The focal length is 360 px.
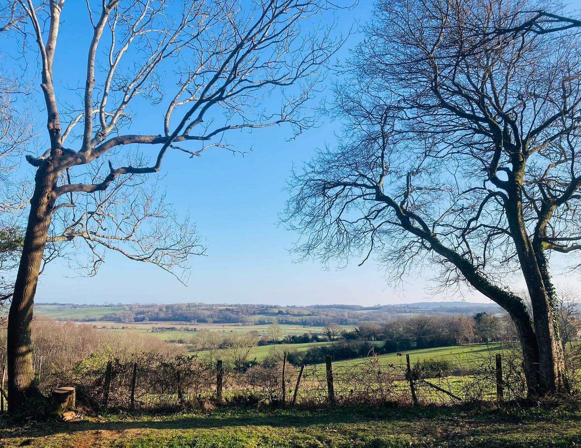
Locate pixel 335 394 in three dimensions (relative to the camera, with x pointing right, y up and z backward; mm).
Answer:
(1220, -4616, -9875)

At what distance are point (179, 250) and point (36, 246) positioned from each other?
4309 millimetres

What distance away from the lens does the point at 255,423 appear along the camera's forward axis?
7.89m

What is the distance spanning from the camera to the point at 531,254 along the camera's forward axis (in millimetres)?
9258

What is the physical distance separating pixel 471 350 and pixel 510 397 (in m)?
3.56

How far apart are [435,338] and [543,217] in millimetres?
19926

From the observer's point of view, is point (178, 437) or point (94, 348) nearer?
point (178, 437)

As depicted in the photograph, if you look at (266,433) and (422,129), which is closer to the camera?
(266,433)

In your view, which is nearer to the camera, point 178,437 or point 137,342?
point 178,437

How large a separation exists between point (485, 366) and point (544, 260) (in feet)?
11.8

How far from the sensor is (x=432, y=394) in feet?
31.1

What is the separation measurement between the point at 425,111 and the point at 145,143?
7693 mm

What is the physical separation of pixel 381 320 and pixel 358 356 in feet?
117

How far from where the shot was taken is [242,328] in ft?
182

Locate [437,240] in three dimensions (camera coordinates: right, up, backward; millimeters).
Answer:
(4422, -496, -10922)

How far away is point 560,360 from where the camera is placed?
8742 mm

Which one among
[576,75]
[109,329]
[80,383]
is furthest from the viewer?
[109,329]

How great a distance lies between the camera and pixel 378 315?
74.9m

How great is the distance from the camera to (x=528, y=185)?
38.5 feet

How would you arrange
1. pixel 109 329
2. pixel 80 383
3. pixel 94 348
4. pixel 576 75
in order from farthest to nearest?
pixel 109 329 → pixel 94 348 → pixel 80 383 → pixel 576 75

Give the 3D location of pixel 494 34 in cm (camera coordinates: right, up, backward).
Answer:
(386, 357, -688)

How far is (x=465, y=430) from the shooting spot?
22.6 feet

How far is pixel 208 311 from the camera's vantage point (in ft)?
248
